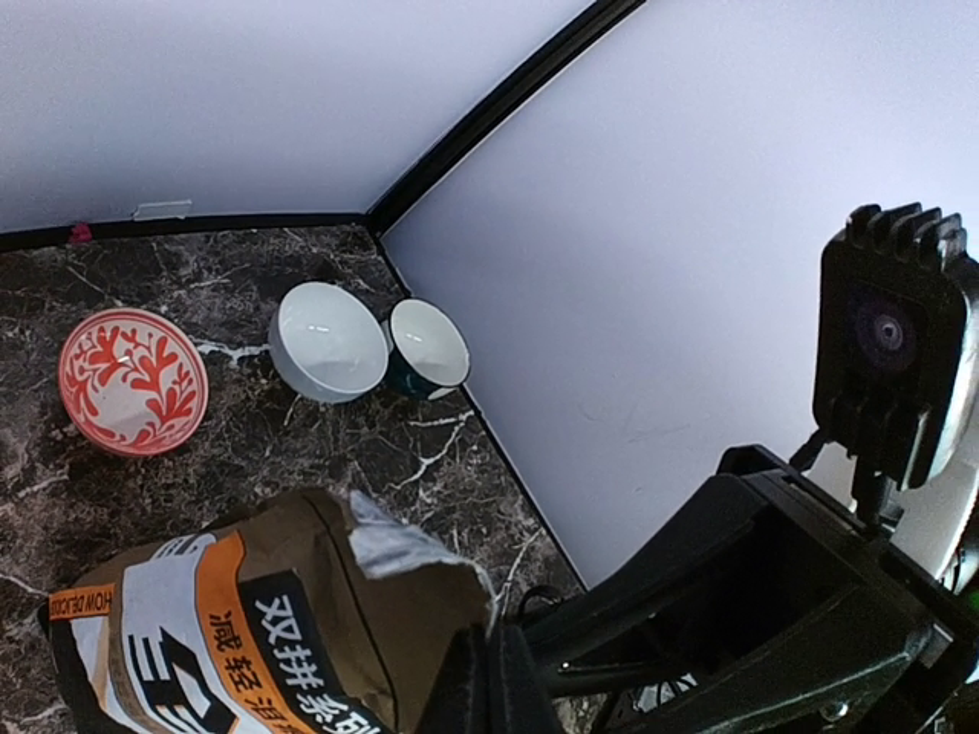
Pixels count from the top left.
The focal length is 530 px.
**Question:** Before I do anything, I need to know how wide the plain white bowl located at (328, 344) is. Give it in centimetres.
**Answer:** roughly 11.3 cm

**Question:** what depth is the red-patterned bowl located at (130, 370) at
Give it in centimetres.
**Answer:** roughly 34.6 cm

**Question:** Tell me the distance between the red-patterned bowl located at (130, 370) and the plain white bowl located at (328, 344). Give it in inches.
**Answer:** roughly 7.8 in

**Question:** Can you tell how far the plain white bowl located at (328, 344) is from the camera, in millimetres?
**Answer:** roughly 500 mm

